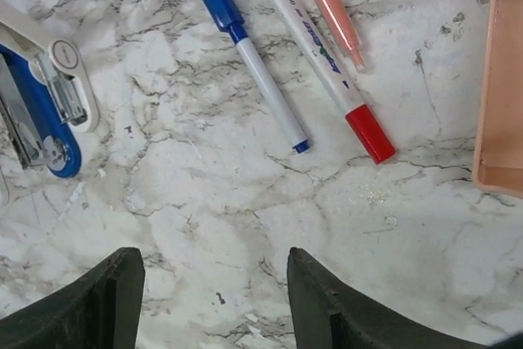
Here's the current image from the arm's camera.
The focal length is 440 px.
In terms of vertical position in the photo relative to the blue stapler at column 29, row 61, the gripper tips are further down.
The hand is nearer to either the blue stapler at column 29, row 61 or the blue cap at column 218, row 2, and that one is the blue cap.
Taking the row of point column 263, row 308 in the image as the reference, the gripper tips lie above it.
